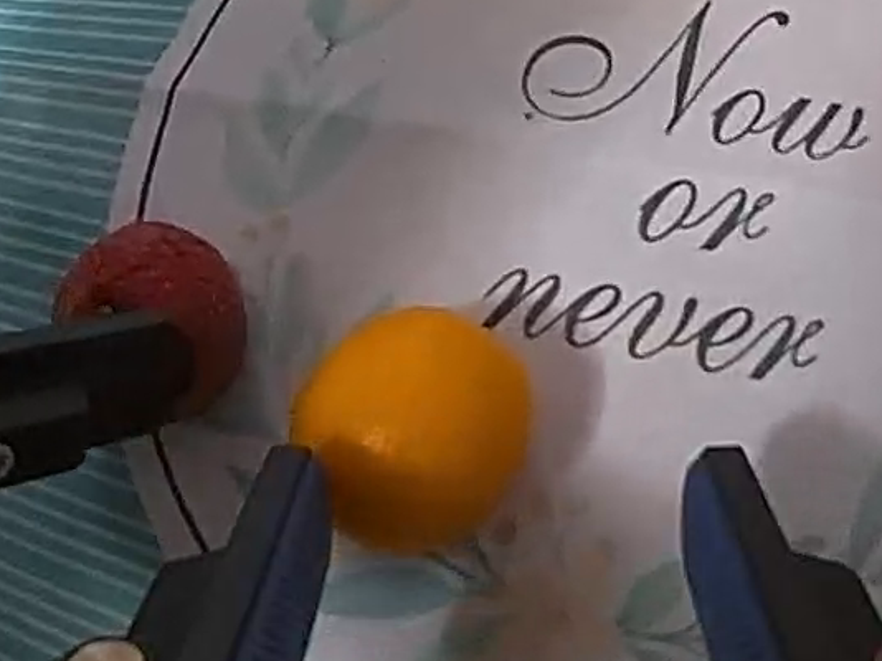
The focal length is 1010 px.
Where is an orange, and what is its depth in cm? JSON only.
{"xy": [413, 417], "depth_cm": 13.0}
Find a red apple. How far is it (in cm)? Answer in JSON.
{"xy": [156, 268], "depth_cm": 14.9}
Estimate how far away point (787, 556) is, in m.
0.10
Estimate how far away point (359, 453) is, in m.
0.13
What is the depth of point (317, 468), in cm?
11.7
